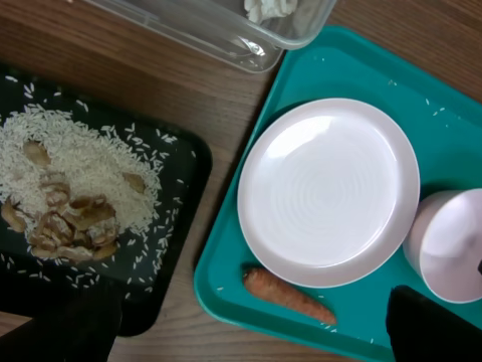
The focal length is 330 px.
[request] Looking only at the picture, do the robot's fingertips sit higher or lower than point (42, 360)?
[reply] higher
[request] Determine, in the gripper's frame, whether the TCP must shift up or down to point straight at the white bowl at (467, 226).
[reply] down
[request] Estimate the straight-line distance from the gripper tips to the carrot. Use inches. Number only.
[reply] 9.0
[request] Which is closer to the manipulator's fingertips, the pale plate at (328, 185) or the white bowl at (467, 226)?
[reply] pale plate
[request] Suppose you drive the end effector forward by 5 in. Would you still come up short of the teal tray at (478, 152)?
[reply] yes
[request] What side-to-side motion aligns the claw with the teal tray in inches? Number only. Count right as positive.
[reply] +9.8
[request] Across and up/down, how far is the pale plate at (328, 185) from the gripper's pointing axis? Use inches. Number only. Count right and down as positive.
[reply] (+2.9, +3.0)
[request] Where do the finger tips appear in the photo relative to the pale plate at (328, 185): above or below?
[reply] below
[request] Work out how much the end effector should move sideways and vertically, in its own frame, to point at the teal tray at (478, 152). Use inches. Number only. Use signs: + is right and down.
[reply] (+9.8, +2.2)
